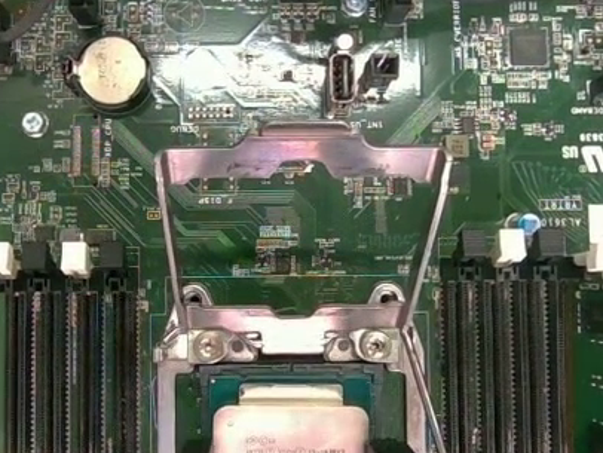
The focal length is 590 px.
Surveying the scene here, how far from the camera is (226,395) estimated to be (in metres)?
0.161

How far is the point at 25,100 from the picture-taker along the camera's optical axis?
169mm

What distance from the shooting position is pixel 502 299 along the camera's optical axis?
6.74 inches

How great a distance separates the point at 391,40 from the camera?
179 mm

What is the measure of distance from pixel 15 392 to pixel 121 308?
0.126ft

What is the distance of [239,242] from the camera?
17.0 centimetres

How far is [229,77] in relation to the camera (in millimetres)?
174

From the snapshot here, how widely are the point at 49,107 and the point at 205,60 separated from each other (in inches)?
1.90

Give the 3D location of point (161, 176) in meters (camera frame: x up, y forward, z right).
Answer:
(0.014, 0.167, -0.040)

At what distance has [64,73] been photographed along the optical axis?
164mm

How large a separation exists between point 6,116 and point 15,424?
0.293ft

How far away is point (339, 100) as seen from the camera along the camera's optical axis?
162mm

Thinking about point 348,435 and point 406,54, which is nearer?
point 348,435

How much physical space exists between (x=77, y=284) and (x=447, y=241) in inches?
4.19

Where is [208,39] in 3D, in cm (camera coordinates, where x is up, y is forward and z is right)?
(5.6, 17.4, -2.8)

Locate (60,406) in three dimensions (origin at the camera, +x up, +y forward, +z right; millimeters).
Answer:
(-51, 160, -68)

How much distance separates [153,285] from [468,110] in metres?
0.106

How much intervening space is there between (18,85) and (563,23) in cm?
16.4

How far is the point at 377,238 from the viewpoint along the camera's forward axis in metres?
0.173

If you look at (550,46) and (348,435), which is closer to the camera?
(348,435)
